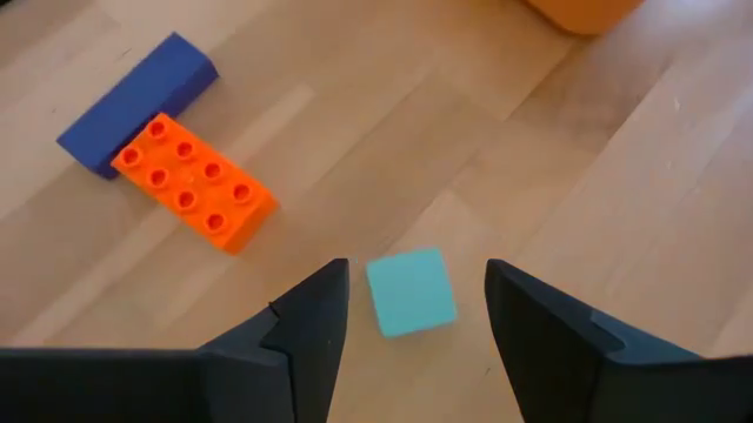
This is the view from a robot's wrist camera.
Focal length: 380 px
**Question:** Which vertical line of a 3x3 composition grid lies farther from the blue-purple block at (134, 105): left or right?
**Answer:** right

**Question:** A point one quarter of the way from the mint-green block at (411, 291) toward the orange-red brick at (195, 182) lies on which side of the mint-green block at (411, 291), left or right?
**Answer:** left

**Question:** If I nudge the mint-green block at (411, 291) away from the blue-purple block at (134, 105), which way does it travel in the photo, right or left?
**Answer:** right

